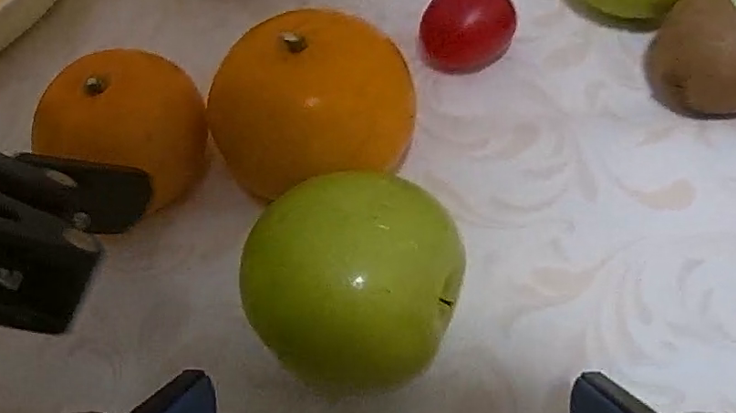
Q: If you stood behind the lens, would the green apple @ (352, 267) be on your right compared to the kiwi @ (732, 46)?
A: no
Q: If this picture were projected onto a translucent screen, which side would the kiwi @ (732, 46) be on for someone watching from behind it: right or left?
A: left
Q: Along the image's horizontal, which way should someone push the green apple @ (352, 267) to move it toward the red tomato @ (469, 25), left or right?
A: right
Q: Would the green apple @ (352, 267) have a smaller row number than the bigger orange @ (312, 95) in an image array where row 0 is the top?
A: no
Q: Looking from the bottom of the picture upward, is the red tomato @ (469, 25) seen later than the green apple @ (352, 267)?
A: yes
